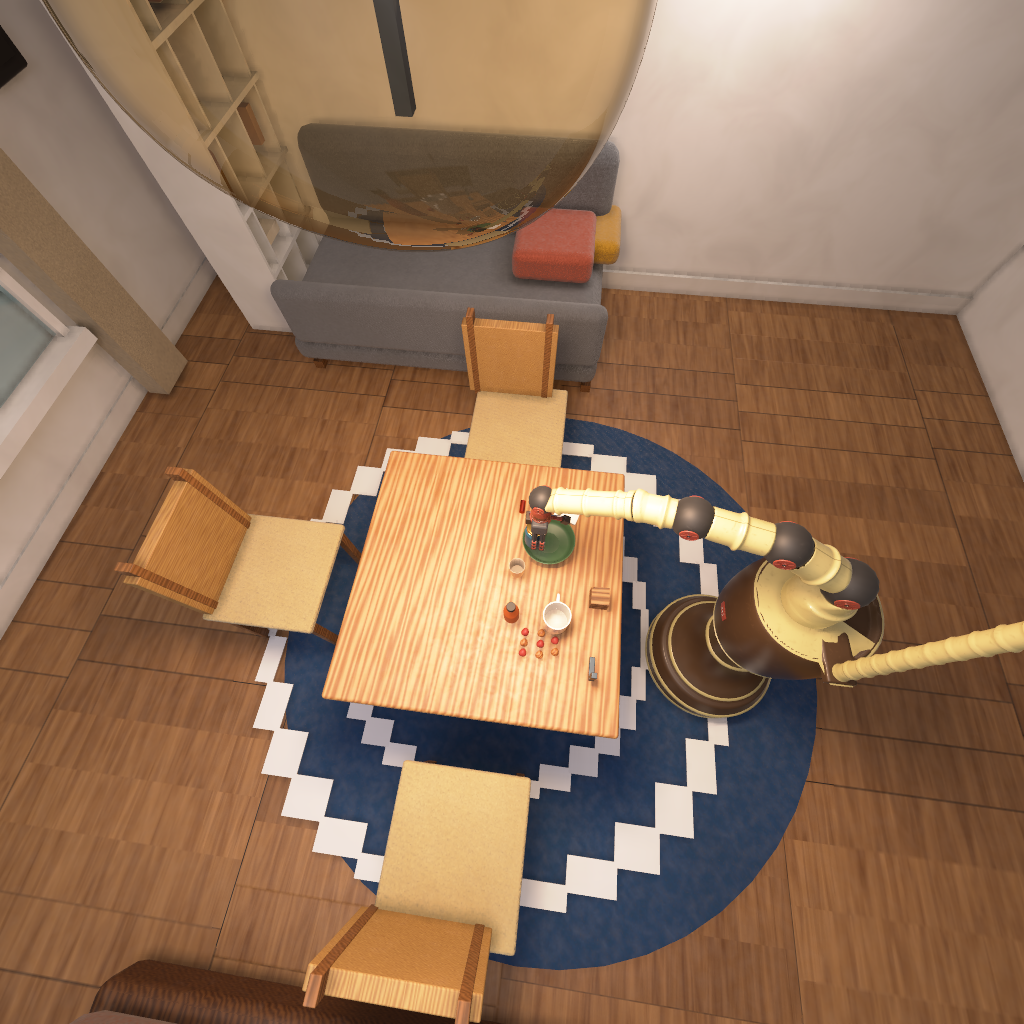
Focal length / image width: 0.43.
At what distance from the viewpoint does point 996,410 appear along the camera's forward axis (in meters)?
2.84

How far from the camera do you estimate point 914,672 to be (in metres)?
2.19

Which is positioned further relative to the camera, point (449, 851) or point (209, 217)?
point (209, 217)

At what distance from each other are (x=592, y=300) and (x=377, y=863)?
2926mm

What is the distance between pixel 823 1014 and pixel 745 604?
1627mm

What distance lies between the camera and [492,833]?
1554 mm

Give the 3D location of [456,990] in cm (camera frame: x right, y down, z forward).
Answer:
(-12.8, 110.6, 107.5)

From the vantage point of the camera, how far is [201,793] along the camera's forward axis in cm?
201.2

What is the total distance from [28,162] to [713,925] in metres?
4.52

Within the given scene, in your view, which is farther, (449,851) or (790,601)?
(449,851)

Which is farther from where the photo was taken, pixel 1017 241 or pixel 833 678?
pixel 1017 241

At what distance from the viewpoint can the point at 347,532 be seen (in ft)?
8.32

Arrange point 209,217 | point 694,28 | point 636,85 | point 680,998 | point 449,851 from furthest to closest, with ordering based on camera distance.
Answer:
point 209,217
point 636,85
point 694,28
point 680,998
point 449,851

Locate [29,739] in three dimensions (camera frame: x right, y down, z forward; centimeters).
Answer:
(-219.2, 103.3, 211.2)

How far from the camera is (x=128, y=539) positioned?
2.54 m

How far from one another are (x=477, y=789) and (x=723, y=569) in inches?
63.30

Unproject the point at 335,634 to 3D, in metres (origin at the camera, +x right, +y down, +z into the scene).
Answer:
(-0.812, 0.564, 2.139)

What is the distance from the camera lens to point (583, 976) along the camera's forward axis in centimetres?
174.0

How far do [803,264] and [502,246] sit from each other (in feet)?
6.50

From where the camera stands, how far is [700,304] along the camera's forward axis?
327.7 centimetres

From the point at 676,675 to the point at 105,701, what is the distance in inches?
103.50

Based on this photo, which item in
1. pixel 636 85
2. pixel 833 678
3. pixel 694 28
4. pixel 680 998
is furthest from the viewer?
pixel 636 85

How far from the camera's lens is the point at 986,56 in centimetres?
209.7
